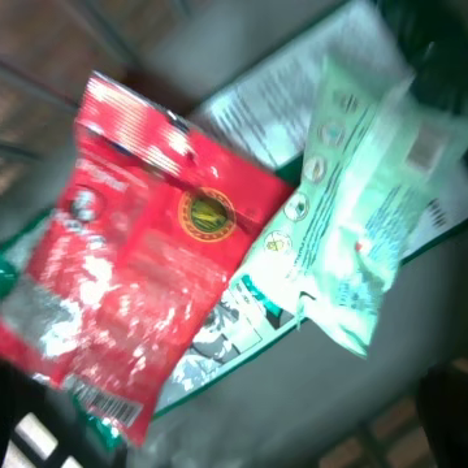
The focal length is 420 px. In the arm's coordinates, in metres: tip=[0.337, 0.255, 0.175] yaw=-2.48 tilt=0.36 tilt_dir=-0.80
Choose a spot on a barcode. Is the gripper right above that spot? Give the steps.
Barcode: pixel (428, 144)
Where the gripper would land: (222, 279)
Offset right in the picture ≈ 0.098 m
Offset up in the picture ≈ 0.067 m
Picture right, in the arm's axes = (cos(yaw), sin(yaw)) = (cos(-2.48), sin(-2.48)) = (-0.789, -0.614)
Picture up, in the arm's axes = (-sin(yaw), cos(yaw)) = (0.614, -0.789)
Move = offset right × picture right + offset up × picture up = 0.098 × (-0.789, -0.614) + 0.067 × (0.614, -0.789) = (-0.036, -0.113) m
Target = tip + move = (0.337, 0.255) + (-0.036, -0.113) = (0.301, 0.142) m
Distance to move = √((-0.036)² + (-0.113)²) = 0.119 m
Lined up (within 0.02 m)? 0.119 ≥ 0.02, so no
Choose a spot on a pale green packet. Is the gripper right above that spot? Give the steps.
Pale green packet: pixel (385, 144)
Where the gripper would land: (222, 279)
Offset right in the picture ≈ 0.076 m
Offset up in the picture ≈ 0.066 m
Picture right, in the arm's axes = (cos(yaw), sin(yaw)) = (cos(-2.48), sin(-2.48)) = (-0.789, -0.614)
Picture up, in the arm's axes = (-sin(yaw), cos(yaw)) = (0.614, -0.789)
Move = offset right × picture right + offset up × picture up = 0.076 × (-0.789, -0.614) + 0.066 × (0.614, -0.789) = (-0.019, -0.099) m
Target = tip + move = (0.337, 0.255) + (-0.019, -0.099) = (0.318, 0.156) m
Distance to move = √((-0.019)² + (-0.099)²) = 0.101 m
Lined up (within 0.02 m)? 0.101 ≥ 0.02, so no
